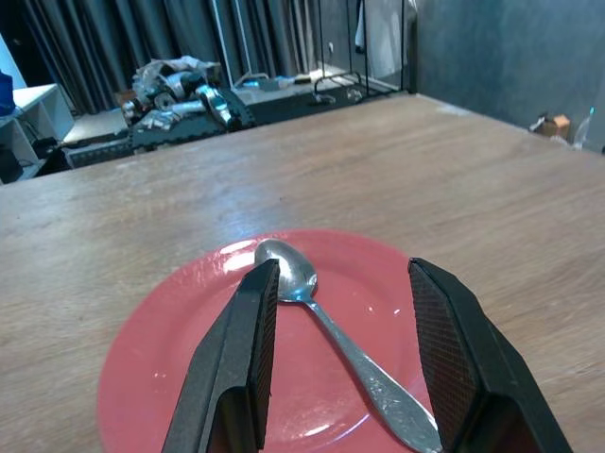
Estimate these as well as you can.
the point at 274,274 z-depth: 3.9in
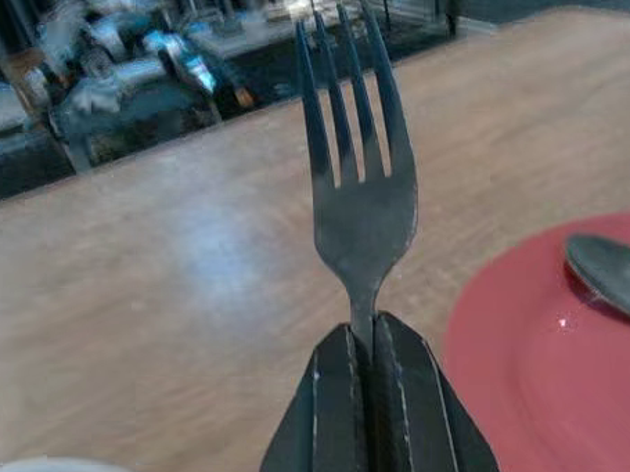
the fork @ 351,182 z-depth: 5.2in
